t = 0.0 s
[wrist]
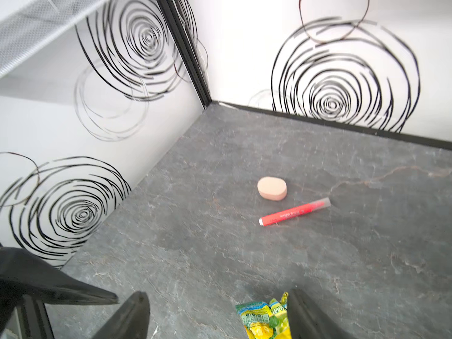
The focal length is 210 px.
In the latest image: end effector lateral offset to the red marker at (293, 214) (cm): right by 14.0
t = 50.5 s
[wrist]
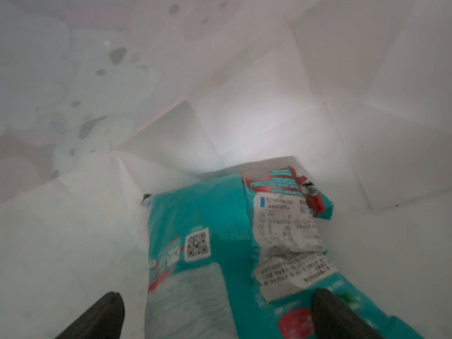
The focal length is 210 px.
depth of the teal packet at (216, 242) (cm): 11.3
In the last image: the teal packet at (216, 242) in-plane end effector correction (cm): left by 0.2, up by 1.0
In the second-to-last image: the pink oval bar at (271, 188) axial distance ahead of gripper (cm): 31.0
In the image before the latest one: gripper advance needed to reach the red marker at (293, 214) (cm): 26.2
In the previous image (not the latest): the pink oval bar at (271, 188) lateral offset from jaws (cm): right by 10.7
